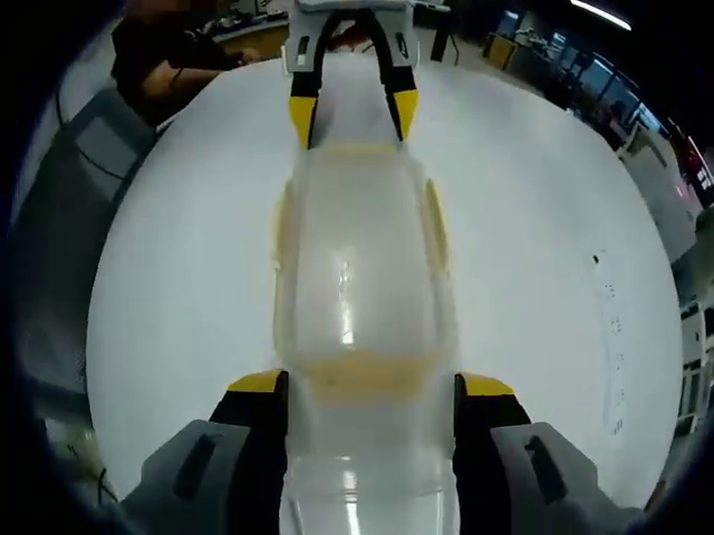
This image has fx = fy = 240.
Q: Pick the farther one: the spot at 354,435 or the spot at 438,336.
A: the spot at 438,336
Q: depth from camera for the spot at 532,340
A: about 5.5 inches
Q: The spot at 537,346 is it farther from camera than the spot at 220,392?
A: yes
